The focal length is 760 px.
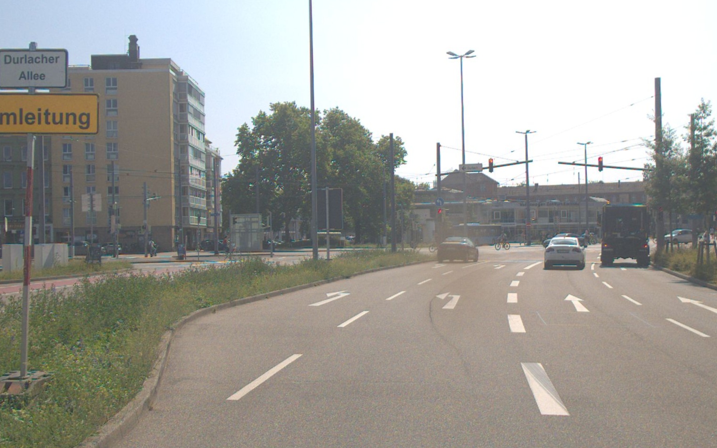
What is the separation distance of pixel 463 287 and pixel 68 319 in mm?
14207

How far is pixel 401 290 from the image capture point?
2160 centimetres

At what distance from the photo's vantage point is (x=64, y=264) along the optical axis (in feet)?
111

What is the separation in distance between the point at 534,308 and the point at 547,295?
356cm

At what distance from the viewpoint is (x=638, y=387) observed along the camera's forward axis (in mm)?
7923

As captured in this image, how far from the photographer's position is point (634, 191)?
129 ft

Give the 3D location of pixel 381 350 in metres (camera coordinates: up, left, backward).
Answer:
(-1.67, -0.32, -10.51)

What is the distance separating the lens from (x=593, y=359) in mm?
9745

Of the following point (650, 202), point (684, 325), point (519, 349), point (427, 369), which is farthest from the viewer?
point (650, 202)

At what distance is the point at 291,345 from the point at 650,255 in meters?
32.9

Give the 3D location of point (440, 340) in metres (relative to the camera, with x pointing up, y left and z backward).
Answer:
(-1.69, -1.25, -11.58)

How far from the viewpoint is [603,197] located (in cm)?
3961

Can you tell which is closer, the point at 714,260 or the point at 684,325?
the point at 684,325

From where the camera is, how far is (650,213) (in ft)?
131

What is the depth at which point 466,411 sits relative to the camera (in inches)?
261

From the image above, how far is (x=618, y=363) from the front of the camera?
9.43 metres

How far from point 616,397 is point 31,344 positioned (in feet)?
22.1

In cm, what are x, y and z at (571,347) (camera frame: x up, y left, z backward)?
(-167, -301, -1075)

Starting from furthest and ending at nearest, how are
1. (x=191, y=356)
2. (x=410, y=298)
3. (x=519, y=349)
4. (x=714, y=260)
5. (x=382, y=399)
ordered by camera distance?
(x=714, y=260) > (x=410, y=298) > (x=519, y=349) > (x=191, y=356) > (x=382, y=399)

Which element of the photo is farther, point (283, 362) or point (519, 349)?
point (519, 349)

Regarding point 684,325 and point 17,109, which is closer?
point 17,109

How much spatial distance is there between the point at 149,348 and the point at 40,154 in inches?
90.2

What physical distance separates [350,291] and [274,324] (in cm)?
832
